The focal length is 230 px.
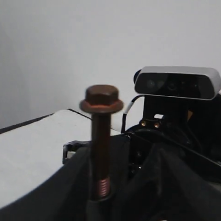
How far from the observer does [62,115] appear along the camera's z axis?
0.832 metres

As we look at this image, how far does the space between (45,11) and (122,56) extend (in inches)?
13.79

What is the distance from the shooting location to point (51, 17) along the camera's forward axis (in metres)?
0.836

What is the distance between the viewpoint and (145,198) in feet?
0.414

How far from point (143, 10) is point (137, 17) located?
0.084 feet

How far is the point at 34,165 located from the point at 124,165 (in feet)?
1.418

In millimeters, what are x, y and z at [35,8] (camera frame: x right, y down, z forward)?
(-281, -386, 860)

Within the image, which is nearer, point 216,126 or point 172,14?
point 216,126

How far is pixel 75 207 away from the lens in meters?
0.092

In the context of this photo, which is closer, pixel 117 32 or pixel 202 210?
pixel 202 210

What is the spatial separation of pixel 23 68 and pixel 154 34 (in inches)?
22.66

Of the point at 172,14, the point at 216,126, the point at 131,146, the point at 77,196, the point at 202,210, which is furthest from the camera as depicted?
the point at 172,14

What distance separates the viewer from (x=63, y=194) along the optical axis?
0.253 feet

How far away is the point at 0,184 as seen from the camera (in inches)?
18.05

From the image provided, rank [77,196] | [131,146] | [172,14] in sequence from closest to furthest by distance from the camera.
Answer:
[77,196] → [131,146] → [172,14]

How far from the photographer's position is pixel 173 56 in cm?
67.3

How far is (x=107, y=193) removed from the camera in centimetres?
12.9

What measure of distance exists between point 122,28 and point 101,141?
0.670 metres

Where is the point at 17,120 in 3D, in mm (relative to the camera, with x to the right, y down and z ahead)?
(-419, 46, 1060)

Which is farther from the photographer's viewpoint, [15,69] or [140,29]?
[15,69]

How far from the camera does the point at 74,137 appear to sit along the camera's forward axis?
0.708m

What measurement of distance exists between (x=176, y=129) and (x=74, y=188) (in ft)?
0.437

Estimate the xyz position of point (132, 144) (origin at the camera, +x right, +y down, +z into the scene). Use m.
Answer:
(0.019, 0.029, 0.193)
